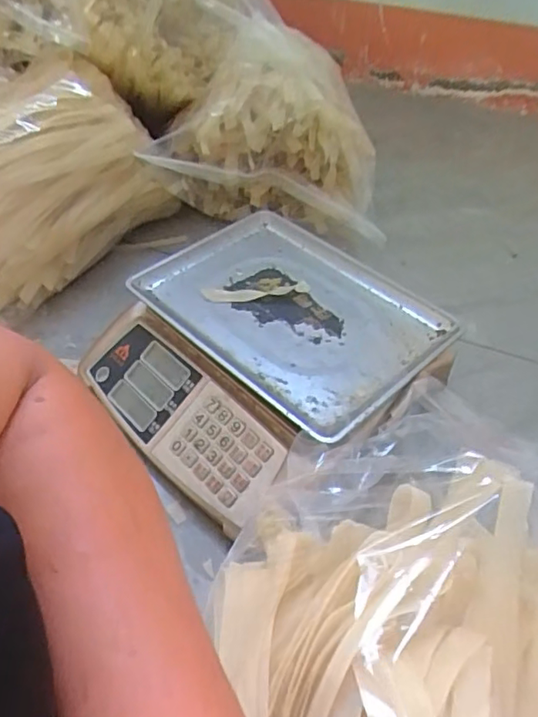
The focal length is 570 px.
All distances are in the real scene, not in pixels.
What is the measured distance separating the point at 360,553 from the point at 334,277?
0.450 m

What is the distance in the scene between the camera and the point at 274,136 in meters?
0.860

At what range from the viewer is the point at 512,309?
838 mm

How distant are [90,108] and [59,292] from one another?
10.10 inches

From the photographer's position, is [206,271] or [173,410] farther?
[206,271]

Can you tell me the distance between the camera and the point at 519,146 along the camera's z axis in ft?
3.888

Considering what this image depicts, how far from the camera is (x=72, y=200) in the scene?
77.3 centimetres

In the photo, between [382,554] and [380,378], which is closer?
[382,554]

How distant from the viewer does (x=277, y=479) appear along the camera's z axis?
1.818 feet

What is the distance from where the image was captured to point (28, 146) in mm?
736

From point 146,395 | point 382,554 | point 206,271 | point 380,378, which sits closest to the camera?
point 382,554

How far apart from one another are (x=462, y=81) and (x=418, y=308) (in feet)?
2.870

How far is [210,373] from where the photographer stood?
63.6cm

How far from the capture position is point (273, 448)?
578 mm

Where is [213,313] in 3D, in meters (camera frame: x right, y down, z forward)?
(-0.066, -0.054, 0.679)

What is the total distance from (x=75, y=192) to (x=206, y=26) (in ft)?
1.089

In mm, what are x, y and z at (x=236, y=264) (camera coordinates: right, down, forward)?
(-42, -121, 736)

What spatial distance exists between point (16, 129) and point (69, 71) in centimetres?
16.0

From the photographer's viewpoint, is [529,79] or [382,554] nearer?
[382,554]

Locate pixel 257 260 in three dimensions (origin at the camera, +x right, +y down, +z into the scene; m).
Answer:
(-0.016, -0.129, 0.747)

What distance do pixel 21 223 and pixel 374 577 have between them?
0.633 metres

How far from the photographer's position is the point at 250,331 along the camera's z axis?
658 millimetres

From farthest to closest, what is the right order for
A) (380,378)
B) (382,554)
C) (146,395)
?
(146,395) > (380,378) > (382,554)
